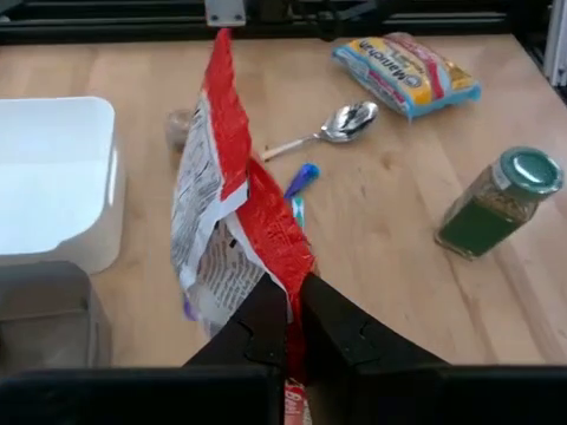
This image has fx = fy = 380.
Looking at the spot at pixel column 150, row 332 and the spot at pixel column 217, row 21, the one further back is the spot at pixel column 217, row 21.
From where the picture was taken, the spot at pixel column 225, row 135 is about 119 millimetres away.
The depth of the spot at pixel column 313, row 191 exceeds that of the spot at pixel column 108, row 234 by 99 millimetres.
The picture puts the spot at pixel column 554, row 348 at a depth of 339 millimetres.
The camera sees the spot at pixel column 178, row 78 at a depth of 456 millimetres.
